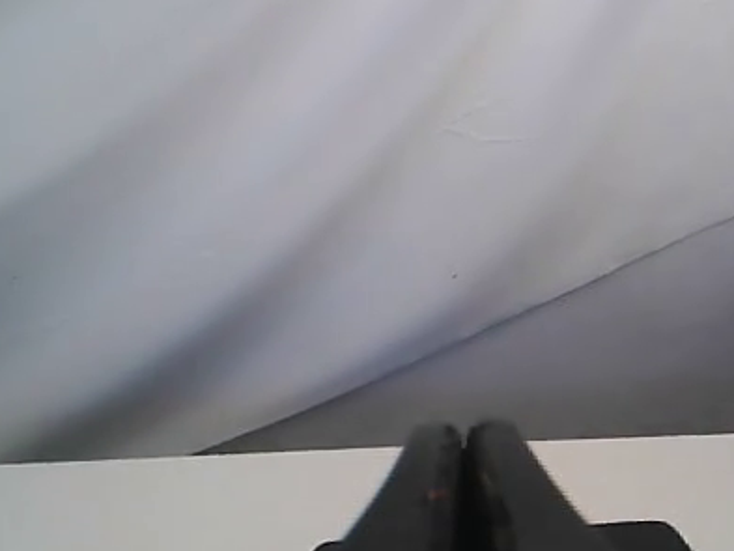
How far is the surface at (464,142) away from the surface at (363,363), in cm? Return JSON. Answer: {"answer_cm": 26.8}
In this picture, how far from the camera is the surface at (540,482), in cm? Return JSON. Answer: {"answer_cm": 9.7}
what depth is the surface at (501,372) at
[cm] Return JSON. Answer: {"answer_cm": 105.1}
